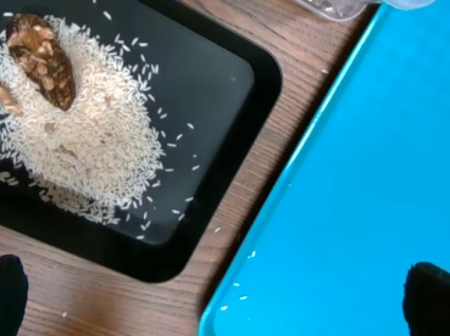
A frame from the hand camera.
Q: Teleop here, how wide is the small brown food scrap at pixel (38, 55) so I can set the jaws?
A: 2.7 centimeters
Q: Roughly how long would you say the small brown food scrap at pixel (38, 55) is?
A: 6.7 centimeters
